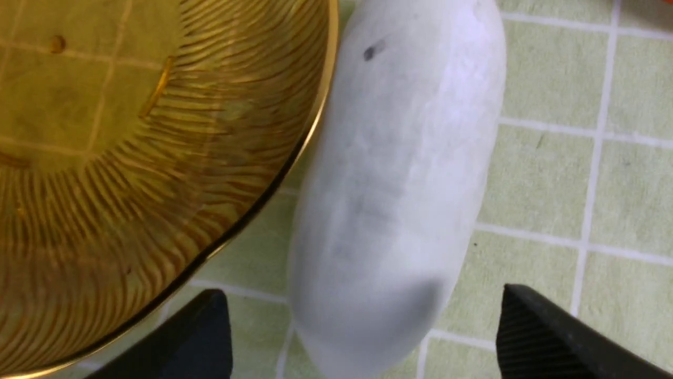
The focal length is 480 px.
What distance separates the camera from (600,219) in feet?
0.551

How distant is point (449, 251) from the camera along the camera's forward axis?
13.2 centimetres

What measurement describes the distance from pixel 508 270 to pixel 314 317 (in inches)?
2.96

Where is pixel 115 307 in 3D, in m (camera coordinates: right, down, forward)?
(-0.075, 0.035, 0.155)

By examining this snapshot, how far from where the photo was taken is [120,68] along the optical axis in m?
0.195

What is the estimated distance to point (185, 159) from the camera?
0.186 metres

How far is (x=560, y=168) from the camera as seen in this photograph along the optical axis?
0.172 m

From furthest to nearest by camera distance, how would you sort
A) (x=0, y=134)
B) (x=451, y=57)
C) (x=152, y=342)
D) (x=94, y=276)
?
(x=0, y=134)
(x=94, y=276)
(x=451, y=57)
(x=152, y=342)

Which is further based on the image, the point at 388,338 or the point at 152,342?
the point at 388,338

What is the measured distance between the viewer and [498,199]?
0.173 metres

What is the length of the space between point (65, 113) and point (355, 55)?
5.09 inches

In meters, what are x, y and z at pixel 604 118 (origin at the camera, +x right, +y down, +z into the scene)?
(0.093, -0.029, 0.173)

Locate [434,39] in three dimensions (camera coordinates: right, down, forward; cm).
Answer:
(2.3, -4.3, 12.8)

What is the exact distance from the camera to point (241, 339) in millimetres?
175

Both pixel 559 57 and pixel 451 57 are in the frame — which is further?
pixel 559 57

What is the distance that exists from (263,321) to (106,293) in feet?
0.178

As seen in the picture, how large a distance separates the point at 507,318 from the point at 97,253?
0.147 meters

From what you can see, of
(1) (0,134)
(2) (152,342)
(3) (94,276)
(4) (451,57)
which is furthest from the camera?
(1) (0,134)

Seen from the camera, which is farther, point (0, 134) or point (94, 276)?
point (0, 134)

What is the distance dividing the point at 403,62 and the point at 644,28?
0.356 feet

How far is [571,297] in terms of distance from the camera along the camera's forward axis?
165 millimetres

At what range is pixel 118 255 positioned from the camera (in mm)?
176

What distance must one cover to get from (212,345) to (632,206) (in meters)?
0.146
